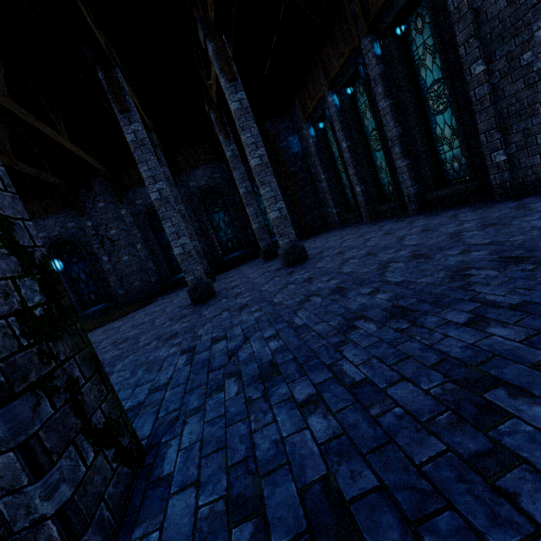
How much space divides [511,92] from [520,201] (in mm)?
2207

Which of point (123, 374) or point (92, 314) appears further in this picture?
point (92, 314)

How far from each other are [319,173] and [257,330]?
1291 centimetres

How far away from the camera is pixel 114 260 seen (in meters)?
14.6

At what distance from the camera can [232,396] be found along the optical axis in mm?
2459

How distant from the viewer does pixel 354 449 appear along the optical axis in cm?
149

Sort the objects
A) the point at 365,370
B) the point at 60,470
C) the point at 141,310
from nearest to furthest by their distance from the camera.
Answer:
the point at 60,470 < the point at 365,370 < the point at 141,310

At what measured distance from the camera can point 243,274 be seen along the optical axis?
35.0 ft

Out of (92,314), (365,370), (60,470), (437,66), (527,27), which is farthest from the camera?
(92,314)

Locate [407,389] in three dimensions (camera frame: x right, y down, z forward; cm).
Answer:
(90, 78, 177)

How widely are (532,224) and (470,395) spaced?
12.7 ft

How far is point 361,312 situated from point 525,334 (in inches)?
58.8

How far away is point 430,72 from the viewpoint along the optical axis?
291 inches

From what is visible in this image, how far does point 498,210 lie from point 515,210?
1.63 ft

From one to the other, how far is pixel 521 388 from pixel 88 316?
1730cm

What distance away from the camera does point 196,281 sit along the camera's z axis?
7.92m

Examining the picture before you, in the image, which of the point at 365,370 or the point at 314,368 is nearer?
the point at 365,370

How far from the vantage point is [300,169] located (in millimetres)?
16016

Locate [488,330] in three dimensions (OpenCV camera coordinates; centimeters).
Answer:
(164, 46, 204)

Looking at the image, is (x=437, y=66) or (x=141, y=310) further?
(x=141, y=310)

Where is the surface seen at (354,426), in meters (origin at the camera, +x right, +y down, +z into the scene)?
(0.51, 0.94, 1.64)

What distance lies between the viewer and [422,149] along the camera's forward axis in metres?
8.18

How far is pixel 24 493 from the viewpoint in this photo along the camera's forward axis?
1215mm
